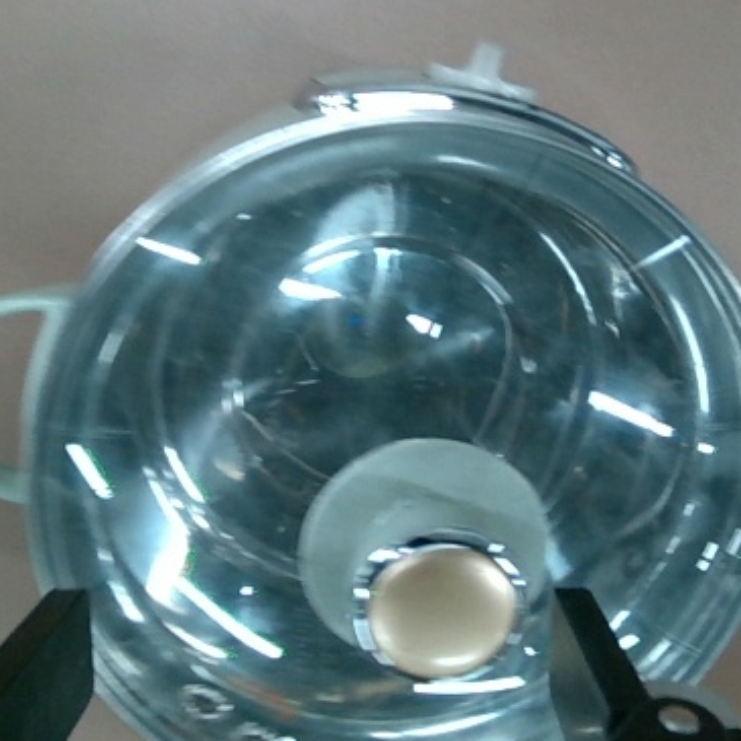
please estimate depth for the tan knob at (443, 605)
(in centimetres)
19.7 centimetres
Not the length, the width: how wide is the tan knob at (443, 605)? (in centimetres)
3.8 centimetres
